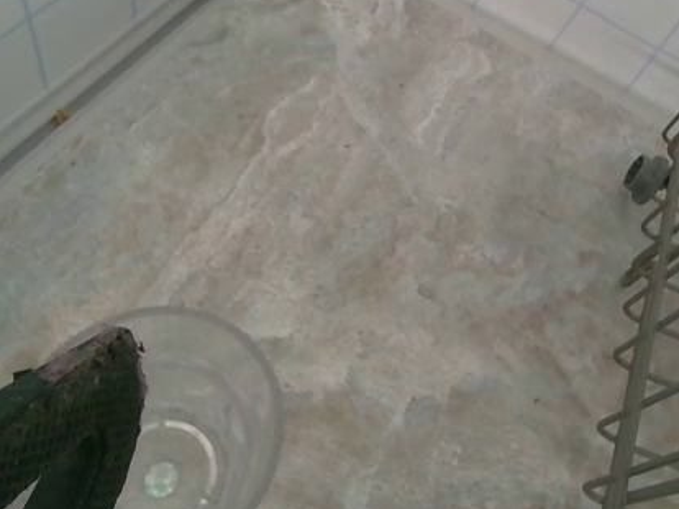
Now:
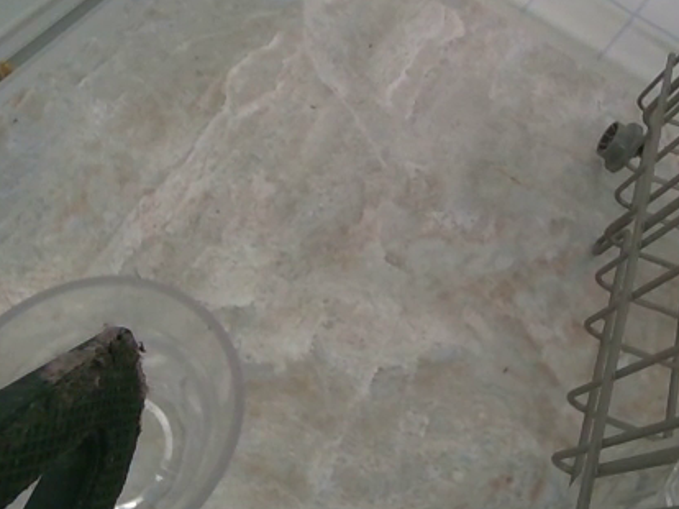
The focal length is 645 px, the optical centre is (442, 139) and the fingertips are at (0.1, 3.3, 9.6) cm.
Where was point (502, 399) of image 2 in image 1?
[533, 430]
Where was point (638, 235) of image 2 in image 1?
[663, 265]
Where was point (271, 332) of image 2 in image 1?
[309, 362]
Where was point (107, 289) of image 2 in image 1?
[155, 319]
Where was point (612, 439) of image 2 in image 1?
[639, 467]
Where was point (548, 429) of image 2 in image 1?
[580, 460]
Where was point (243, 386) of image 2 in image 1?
[282, 413]
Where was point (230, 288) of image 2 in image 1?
[270, 319]
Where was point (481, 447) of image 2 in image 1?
[513, 477]
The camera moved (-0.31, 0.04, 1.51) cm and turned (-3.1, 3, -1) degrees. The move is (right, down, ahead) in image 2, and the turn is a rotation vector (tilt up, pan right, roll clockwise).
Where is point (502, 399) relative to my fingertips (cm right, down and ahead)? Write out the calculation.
Same point in image 1: (533, 430)
Lens distortion: small, but there's too little parallax to triangulate reliably
Estimated depth ≈ 33.1 cm
Right of the camera = (x - centre x) · depth / focal length = (502 - 442) · 33.1 / 645 = 3.1 cm
Down from the camera = (y - centre y) · depth / focal length = (399 - 139) · 33.1 / 645 = 13.3 cm
Offset = (right, down, depth) - fingertips = (3.1, 13.3, 33.1) - (0.1, 3.3, 9.6) = (3.0, 10.0, 23.5) cm
Between the fingers? no
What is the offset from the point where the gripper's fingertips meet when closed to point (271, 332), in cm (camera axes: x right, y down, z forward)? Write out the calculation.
Same point in image 1: (309, 362)
Lens distortion: small
Corrected for the turn = (309, 362) rotated by (3.1, -3, 1) degrees = (272, 323)
Disparity in y = 323 - 332 = -9 px, too small to triangulate
Estimated depth ≈ 30.8 cm
Right of the camera = (x - centre x) · depth / focal length = (271 - 442) · 30.8 / 645 = -8.2 cm
Down from the camera = (y - centre y) · depth / focal length = (332 - 139) · 30.8 / 645 = 9.2 cm
Offset = (right, down, depth) - fingertips = (-8.2, 9.2, 30.8) - (0.1, 3.3, 9.6) = (-8.3, 5.9, 21.2) cm
Between the fingers? no
